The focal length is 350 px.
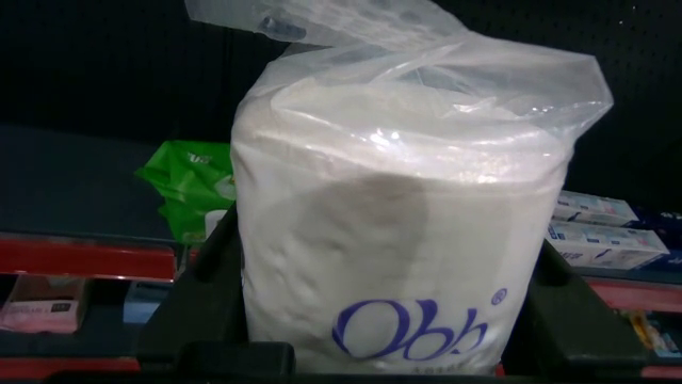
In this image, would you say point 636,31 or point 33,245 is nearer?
point 33,245

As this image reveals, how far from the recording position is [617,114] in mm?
612

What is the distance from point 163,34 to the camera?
46.5 cm

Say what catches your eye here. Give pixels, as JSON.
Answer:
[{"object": "upright roll pack", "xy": [405, 245]}]

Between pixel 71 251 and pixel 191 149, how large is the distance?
0.563 feet

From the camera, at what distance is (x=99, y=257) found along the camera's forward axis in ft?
1.159

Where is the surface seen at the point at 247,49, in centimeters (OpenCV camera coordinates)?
(-13.1, -20.0, 49.3)

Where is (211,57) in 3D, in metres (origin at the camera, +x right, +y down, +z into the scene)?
(-0.182, -0.189, 0.491)

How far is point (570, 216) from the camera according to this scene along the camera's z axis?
0.466 metres

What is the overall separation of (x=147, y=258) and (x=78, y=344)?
0.433 metres

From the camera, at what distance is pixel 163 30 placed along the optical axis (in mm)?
461

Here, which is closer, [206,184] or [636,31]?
[206,184]

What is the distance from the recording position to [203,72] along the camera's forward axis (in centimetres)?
50.2

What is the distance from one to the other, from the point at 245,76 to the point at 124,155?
8.01 inches

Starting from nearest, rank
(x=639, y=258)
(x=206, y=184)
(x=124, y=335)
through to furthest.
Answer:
1. (x=206, y=184)
2. (x=639, y=258)
3. (x=124, y=335)

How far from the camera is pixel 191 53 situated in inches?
19.10

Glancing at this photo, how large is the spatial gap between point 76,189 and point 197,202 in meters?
0.172

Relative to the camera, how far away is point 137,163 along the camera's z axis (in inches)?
15.78
